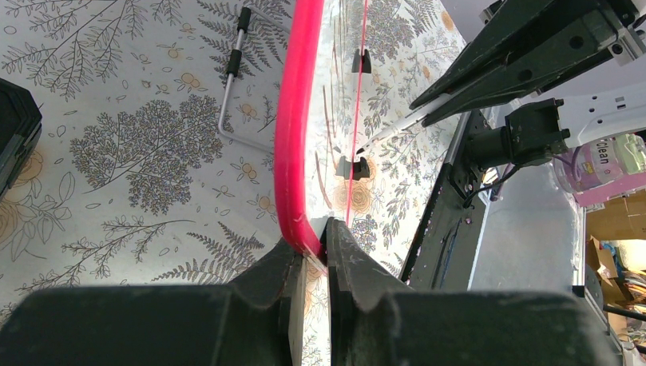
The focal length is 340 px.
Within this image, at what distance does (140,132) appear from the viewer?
0.896 ft

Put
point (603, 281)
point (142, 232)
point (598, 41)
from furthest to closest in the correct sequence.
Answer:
point (603, 281) → point (142, 232) → point (598, 41)

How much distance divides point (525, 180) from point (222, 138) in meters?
0.687

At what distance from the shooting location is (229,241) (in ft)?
0.985

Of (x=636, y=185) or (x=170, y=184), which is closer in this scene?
(x=170, y=184)

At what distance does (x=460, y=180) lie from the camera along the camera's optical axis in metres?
0.554

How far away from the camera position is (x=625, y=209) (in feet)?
8.549

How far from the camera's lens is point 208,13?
334 mm

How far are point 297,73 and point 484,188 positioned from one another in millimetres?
579

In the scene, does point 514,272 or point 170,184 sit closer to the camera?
point 170,184

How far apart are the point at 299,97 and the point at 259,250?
0.839 feet

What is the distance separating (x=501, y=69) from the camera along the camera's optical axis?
0.222m

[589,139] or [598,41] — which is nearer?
[598,41]

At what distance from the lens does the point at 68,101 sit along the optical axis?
0.811ft

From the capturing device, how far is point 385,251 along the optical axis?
1.388 feet

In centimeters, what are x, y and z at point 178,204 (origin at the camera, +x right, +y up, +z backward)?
(-11.8, -1.8, -28.0)

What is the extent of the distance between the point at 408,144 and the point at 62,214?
41.0 cm

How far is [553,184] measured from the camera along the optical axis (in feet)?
2.799

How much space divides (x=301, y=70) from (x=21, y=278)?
0.241 m

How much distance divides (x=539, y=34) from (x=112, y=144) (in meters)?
0.305

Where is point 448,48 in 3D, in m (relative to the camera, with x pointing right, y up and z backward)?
(0.238, 0.256, -0.649)

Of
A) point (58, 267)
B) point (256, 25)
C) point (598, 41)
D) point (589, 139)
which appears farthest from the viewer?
point (589, 139)

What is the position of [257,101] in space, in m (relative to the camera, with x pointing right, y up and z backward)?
(-0.066, 0.083, -0.348)
